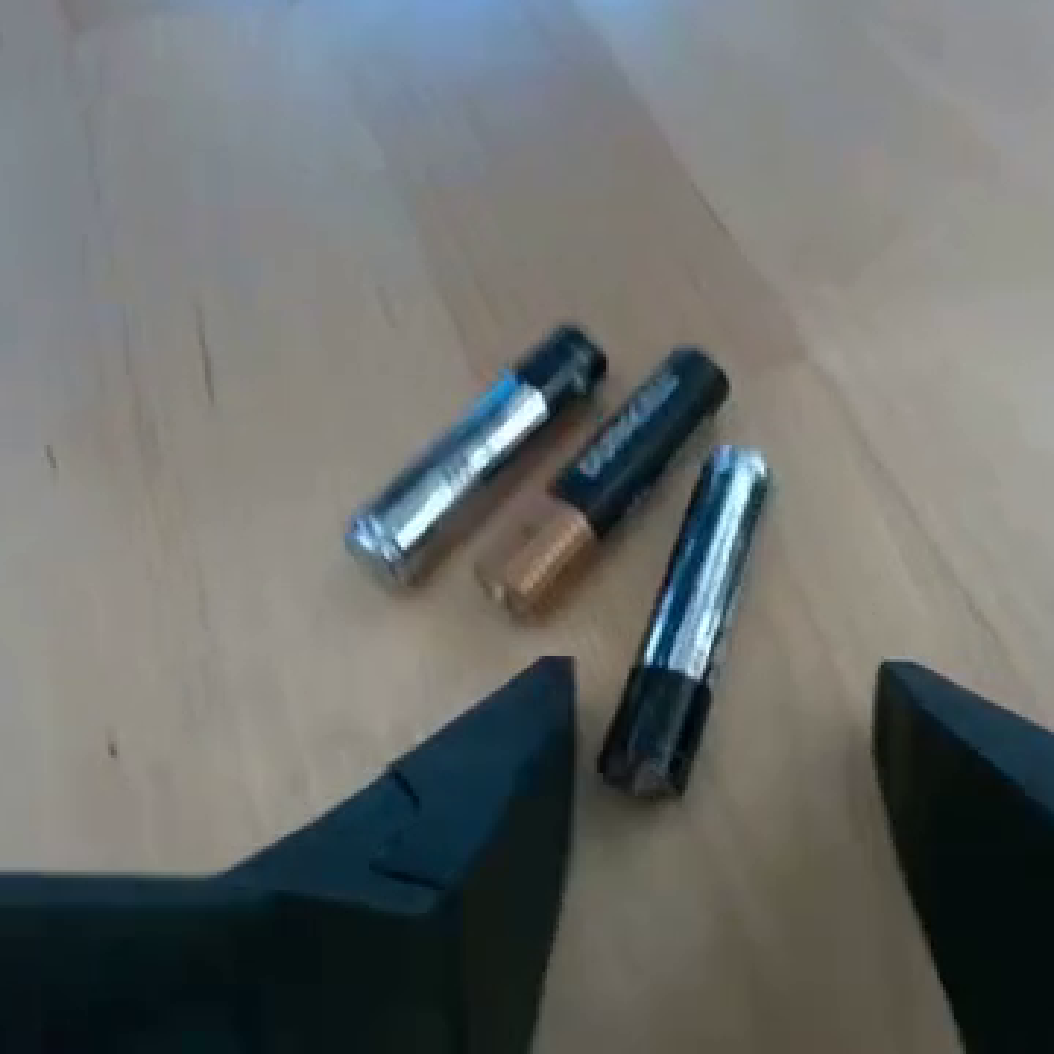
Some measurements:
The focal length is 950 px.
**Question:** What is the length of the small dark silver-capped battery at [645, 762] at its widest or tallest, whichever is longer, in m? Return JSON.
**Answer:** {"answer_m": 0.045}

